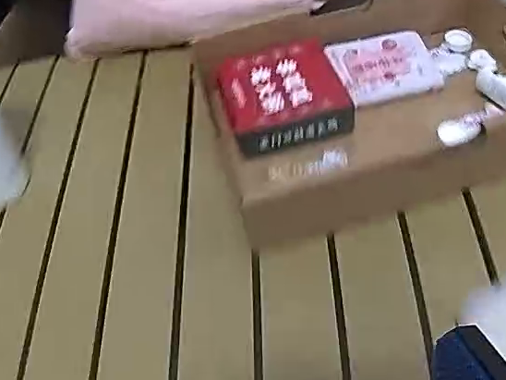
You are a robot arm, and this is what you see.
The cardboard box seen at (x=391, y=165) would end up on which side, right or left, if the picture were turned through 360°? right
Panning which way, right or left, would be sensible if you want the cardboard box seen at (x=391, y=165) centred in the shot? right
